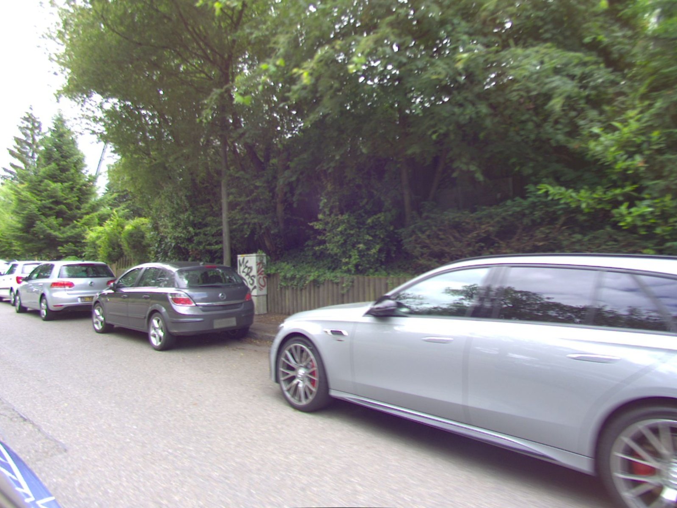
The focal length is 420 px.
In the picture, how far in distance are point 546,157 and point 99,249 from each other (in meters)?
20.8

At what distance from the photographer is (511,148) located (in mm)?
6770

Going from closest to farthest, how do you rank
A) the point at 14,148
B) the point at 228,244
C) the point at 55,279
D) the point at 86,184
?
the point at 55,279 < the point at 228,244 < the point at 86,184 < the point at 14,148

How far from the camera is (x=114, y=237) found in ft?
56.5

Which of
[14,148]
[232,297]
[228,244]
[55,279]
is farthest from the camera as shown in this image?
[14,148]

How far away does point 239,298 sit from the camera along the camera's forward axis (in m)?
7.39

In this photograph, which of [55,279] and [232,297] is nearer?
[232,297]

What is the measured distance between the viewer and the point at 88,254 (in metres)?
23.1

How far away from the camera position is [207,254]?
12728mm

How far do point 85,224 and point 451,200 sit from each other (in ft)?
71.7

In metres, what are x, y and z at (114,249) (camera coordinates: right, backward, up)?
(-9.10, -17.32, 0.16)

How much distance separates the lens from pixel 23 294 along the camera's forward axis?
11718 millimetres

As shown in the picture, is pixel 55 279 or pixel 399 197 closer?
pixel 399 197

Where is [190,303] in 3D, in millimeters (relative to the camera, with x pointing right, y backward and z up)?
(-2409, -6937, -790)

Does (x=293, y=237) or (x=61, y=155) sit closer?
(x=293, y=237)

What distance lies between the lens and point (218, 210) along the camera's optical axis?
1239cm

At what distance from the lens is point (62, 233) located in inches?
951

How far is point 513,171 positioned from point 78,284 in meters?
10.4

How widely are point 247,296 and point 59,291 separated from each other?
5871 millimetres

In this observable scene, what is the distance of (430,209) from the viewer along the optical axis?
8.98m

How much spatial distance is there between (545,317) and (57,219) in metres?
28.4

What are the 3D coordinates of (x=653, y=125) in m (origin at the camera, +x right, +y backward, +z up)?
(3.89, -5.13, 1.55)

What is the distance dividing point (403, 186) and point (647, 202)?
436 cm
